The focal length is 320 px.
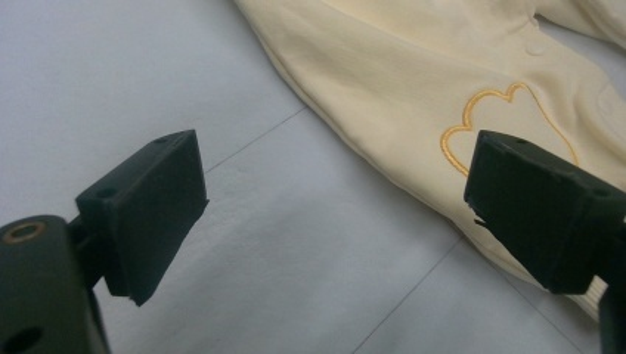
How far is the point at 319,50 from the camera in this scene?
0.498 ft

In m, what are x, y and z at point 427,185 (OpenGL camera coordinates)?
(0.045, -0.003, -0.125)

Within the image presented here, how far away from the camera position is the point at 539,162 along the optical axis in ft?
0.23

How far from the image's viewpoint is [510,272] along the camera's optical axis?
12.7 centimetres

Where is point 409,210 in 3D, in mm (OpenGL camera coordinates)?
(42, -15, -141)

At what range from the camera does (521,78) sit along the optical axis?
0.516ft

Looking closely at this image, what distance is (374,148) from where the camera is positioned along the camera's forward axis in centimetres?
13.5

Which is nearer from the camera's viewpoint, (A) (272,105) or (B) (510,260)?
(B) (510,260)

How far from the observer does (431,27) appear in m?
0.16

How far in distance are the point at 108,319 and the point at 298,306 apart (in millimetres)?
69

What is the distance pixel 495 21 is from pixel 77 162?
8.74 inches

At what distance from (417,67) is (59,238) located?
14.1 cm

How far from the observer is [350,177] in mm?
146

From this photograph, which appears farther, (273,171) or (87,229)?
(273,171)

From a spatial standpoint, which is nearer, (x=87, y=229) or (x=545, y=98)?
(x=87, y=229)

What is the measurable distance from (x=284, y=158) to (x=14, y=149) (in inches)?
4.66

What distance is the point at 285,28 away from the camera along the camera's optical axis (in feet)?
0.51
